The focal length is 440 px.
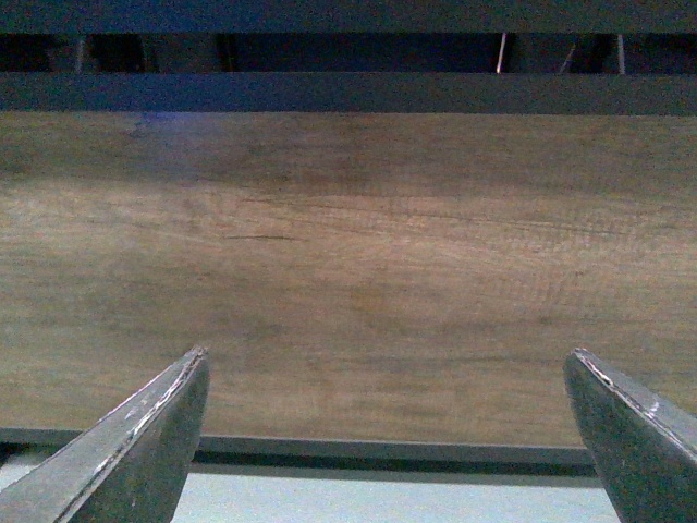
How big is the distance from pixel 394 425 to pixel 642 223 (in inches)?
12.42

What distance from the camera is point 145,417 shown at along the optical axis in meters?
0.075

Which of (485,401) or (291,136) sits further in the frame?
(485,401)

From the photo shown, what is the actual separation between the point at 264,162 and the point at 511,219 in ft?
0.681

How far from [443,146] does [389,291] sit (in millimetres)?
138

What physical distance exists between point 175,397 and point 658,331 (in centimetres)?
45.9

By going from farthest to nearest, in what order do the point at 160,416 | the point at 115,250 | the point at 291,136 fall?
the point at 115,250 > the point at 291,136 > the point at 160,416

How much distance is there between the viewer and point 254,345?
440 millimetres

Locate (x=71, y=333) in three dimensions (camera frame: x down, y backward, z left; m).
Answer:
(0.069, -0.439, 0.283)

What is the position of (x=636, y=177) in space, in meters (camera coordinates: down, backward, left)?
(-0.070, -0.336, -0.225)

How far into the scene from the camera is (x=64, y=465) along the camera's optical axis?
0.065 meters

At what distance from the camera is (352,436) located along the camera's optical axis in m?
0.505

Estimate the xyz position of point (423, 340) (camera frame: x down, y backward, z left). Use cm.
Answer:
(7.2, -42.7, -7.3)

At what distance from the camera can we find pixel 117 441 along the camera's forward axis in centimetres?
6.9

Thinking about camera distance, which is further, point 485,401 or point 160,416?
point 485,401

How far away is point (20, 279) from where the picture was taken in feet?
1.346

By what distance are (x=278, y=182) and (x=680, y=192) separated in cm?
32.0

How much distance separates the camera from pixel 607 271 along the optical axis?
0.378 metres

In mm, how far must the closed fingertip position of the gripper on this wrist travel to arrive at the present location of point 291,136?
270

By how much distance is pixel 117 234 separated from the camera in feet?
1.254

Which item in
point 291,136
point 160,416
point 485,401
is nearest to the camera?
point 160,416

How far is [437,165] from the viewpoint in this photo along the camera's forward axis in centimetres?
34.0

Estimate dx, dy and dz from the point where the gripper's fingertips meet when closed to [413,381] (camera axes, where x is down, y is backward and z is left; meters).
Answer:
(0.100, -0.361, -0.061)

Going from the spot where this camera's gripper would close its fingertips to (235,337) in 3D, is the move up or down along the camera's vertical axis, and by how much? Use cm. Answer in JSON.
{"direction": "down", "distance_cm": 4.8}

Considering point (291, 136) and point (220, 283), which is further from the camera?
point (220, 283)

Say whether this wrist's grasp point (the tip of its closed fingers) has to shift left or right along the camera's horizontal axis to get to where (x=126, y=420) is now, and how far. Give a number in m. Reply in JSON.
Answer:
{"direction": "left", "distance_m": 0.046}
